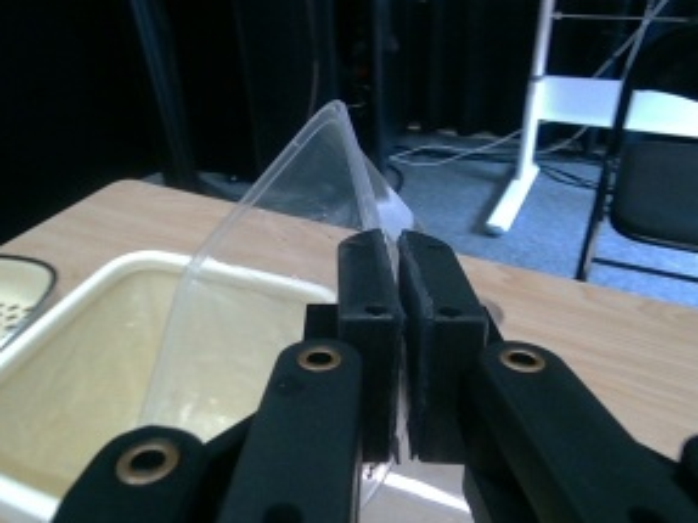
In this image, the depth of the spot at <144, 341> is roughly 34.2 cm.
Relative to the camera, the spot at <271, 122> sits at a depth of 162.1 cm.
The range offset of the spot at <27, 451> beyond the spot at <178, 487> is 21.9 cm.
The z-distance from the camera to the spot at <580, 395> is 6.5 cm.
